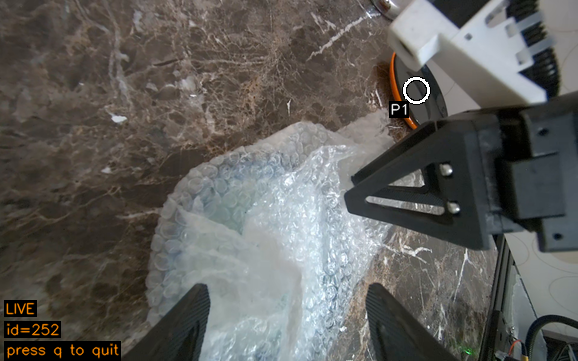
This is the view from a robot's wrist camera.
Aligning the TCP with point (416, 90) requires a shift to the right.
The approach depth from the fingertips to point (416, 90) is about 310 mm.
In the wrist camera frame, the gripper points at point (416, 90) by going up.
